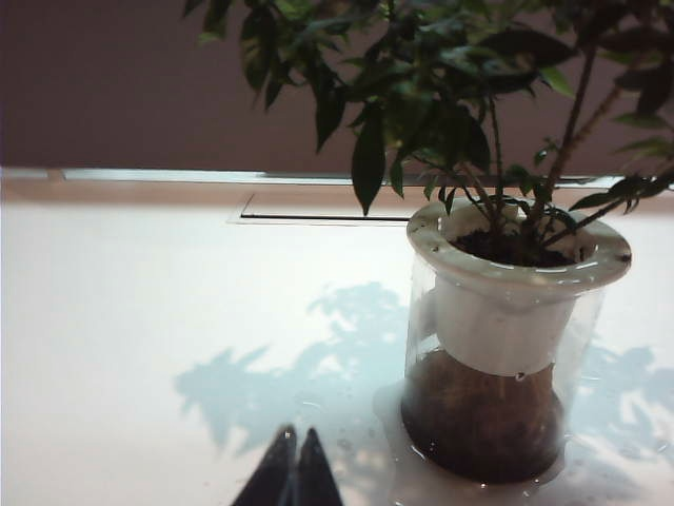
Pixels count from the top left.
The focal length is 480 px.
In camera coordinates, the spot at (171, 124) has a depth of seventy centimetres.
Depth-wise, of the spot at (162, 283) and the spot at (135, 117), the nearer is the spot at (162, 283).
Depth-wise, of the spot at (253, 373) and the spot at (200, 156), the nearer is the spot at (253, 373).
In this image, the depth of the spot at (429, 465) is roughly twenty-nine centimetres.
